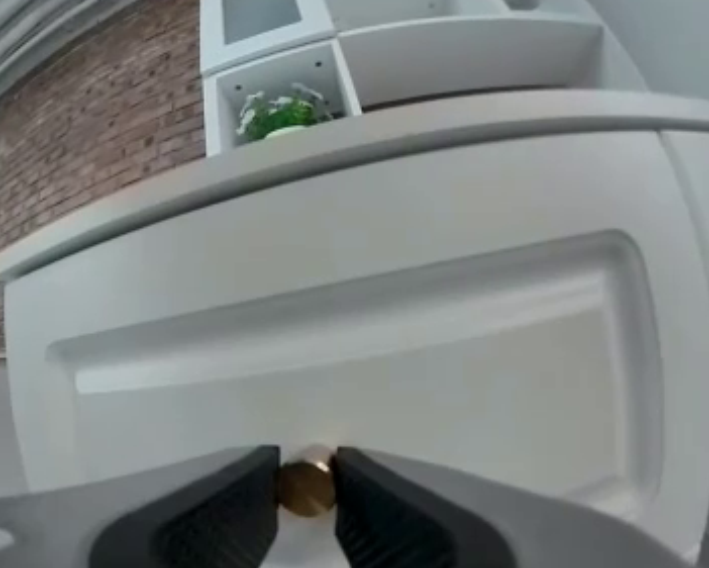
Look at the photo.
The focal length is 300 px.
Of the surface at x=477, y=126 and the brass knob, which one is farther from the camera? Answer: surface at x=477, y=126
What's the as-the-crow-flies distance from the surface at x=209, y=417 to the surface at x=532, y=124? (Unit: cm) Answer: 18.9
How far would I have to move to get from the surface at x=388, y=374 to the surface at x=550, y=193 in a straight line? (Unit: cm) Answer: 10.1
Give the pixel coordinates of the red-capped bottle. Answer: Not in frame.
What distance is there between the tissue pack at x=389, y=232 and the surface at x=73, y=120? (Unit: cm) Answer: Tissue pack not found.
